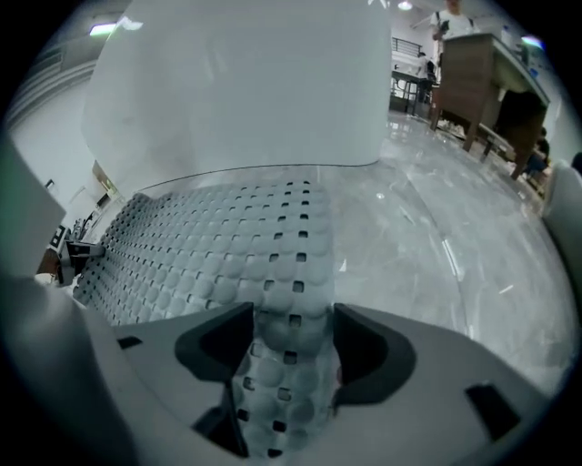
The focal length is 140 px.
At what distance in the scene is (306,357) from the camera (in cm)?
8.8

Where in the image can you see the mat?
(210,255)

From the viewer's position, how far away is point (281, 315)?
9.7 centimetres

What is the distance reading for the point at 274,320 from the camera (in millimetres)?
96
